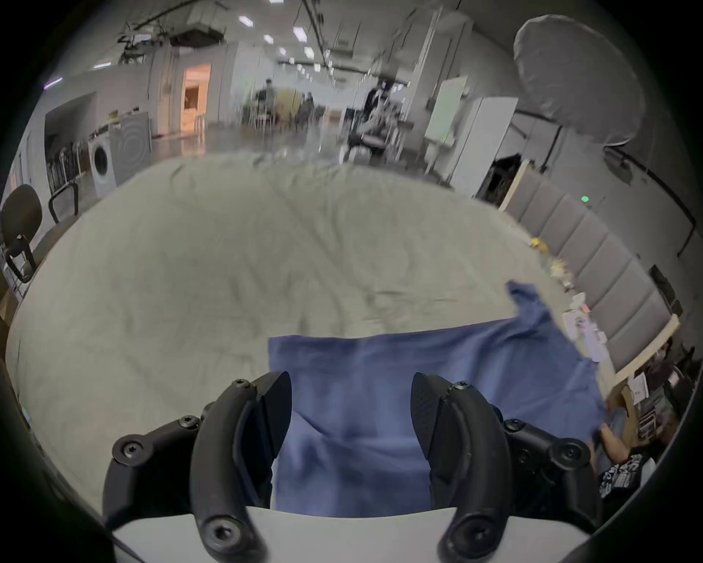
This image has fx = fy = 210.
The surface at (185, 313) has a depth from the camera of 19.5 cm.
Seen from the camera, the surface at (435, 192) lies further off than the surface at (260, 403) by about 74.1 cm.
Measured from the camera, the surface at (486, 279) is 41.0 cm away.
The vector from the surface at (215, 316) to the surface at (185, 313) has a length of 4.2 cm.
